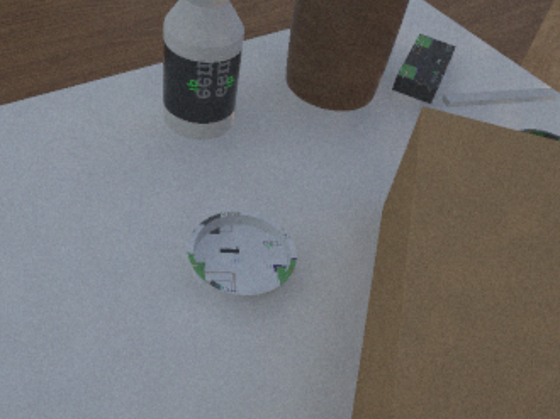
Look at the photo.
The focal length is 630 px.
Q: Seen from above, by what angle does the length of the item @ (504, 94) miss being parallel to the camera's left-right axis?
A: approx. 17 deg
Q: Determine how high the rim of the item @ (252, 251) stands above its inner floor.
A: approx. 0.8 cm
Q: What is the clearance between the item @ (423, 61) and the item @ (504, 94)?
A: approx. 0.7 cm
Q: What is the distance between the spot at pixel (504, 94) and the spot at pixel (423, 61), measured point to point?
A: approx. 7.9 cm
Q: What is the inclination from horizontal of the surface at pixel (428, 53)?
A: approx. 0 deg
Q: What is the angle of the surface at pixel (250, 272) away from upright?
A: approx. 90 deg
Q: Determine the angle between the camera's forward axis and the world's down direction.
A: approx. 45 deg
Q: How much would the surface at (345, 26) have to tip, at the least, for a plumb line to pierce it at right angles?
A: approx. 89 deg
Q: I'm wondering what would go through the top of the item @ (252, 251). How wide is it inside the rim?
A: approx. 6.0 cm
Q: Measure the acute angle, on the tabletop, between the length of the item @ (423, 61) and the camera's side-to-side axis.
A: approx. 67 deg
